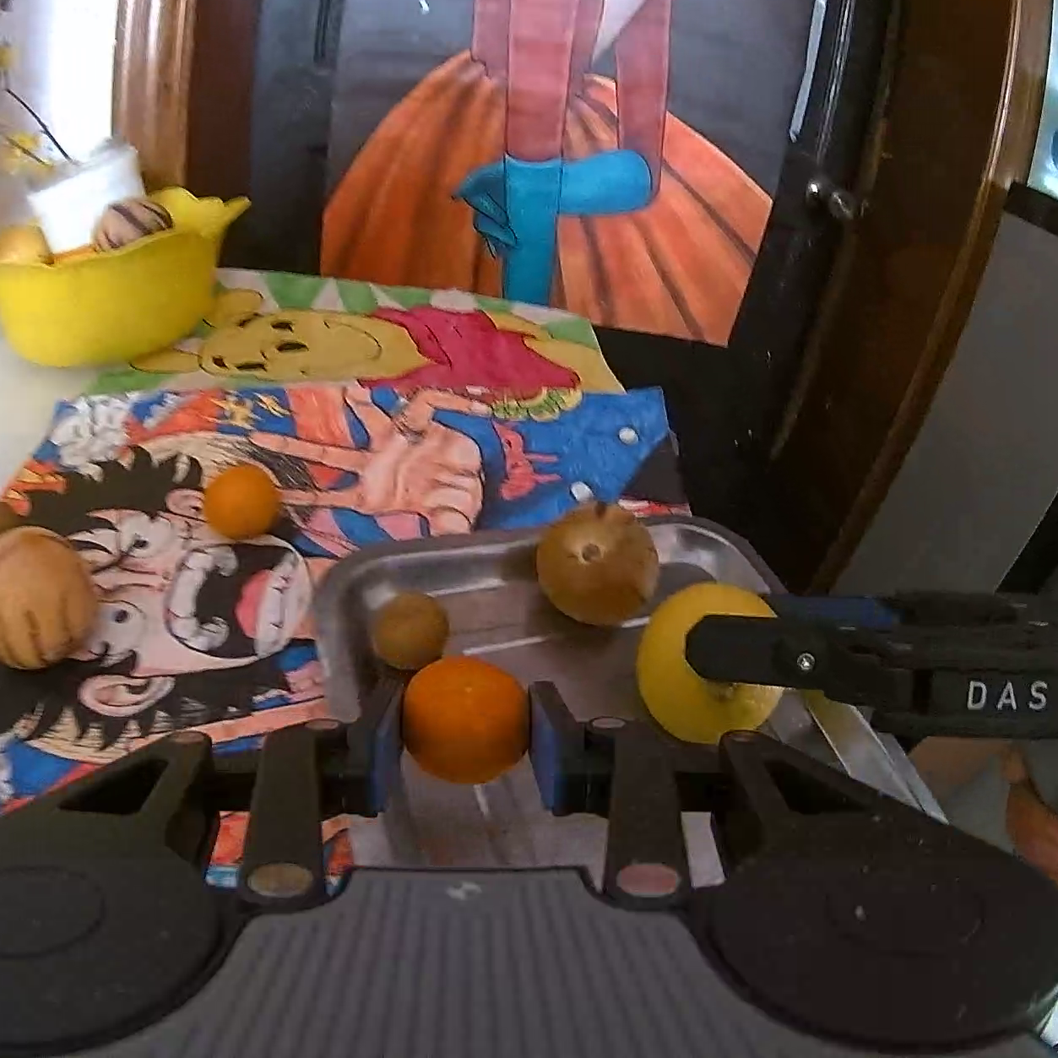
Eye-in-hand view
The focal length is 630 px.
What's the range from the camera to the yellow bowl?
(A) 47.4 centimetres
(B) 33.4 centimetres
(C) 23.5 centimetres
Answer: B
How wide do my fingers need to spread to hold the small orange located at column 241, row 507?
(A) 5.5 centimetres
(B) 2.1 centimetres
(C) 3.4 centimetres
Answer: C
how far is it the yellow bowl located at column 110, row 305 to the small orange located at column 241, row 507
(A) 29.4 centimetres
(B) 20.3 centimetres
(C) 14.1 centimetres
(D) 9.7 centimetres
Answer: B
